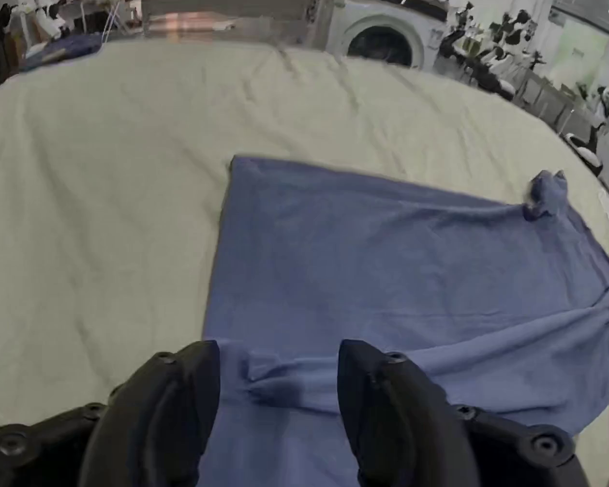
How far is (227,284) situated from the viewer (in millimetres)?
192

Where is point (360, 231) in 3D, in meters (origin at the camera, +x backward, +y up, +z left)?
(-0.246, 0.010, -0.051)

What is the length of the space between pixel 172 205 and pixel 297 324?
14.8cm

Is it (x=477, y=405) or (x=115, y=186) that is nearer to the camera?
(x=477, y=405)

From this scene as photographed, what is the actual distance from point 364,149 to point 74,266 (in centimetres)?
34.2

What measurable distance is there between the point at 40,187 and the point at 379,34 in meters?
1.446

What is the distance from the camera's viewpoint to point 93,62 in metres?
0.425

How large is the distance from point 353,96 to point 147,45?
0.603 m

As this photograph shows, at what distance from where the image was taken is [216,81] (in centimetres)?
40.3

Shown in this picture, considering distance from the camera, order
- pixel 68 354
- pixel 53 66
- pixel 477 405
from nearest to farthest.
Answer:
pixel 68 354, pixel 477 405, pixel 53 66

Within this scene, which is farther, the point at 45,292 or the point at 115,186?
the point at 115,186

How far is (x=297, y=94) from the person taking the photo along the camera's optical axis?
16.16 inches

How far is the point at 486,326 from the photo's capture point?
0.700 feet

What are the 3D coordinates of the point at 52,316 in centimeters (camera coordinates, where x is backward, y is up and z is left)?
(-14.1, -5.9, 18.3)

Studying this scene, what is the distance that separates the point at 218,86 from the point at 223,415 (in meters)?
0.449

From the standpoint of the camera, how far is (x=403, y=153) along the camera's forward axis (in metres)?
0.350

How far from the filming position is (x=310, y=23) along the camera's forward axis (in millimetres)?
1007

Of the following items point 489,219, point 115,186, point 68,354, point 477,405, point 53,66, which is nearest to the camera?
point 68,354

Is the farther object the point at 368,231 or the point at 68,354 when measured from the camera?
the point at 368,231

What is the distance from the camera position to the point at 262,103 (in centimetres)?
36.8

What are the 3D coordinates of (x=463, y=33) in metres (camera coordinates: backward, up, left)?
(-4.317, 4.551, -3.742)

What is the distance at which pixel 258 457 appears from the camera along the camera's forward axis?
132 mm

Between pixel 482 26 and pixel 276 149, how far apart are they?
7.095 m
